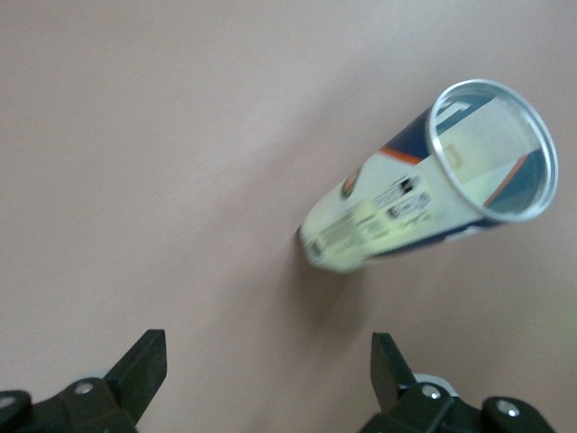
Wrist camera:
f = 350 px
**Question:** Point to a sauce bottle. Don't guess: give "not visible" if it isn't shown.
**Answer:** not visible

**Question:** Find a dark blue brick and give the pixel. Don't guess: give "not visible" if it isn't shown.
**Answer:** not visible

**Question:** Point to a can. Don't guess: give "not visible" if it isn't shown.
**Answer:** [424, 188]

